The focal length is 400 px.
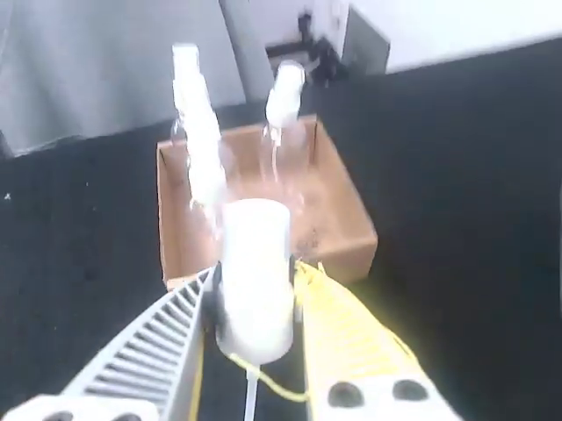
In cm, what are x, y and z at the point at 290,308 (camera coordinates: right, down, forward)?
(0.6, 3.2, 12.5)

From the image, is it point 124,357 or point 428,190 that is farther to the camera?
point 428,190

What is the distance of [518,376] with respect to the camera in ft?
0.94

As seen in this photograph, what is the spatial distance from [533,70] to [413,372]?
60.6 centimetres

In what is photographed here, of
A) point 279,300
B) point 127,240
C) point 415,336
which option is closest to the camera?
point 279,300

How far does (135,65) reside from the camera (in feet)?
2.06

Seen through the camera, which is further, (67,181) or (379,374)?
(67,181)

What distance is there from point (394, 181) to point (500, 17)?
0.75 meters

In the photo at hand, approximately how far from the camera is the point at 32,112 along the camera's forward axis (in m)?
0.59

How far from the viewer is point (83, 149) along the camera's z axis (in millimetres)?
477

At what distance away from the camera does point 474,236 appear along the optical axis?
366 mm

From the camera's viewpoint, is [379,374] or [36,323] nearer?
[379,374]

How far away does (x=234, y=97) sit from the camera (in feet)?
2.21

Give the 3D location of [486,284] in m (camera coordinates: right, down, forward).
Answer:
(0.179, 0.066, 0.334)

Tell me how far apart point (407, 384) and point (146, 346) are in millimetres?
57

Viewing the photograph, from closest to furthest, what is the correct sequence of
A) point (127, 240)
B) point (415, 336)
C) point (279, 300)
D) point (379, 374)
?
point (379, 374) → point (279, 300) → point (415, 336) → point (127, 240)

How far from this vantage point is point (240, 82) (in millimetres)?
677

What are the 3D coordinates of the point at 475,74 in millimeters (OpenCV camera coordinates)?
(275, -176, 539)

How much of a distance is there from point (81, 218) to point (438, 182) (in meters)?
0.36

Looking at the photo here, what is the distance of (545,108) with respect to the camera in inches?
19.15

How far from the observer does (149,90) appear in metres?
0.66

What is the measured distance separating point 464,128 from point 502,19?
633 mm

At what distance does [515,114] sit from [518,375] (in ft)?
1.06
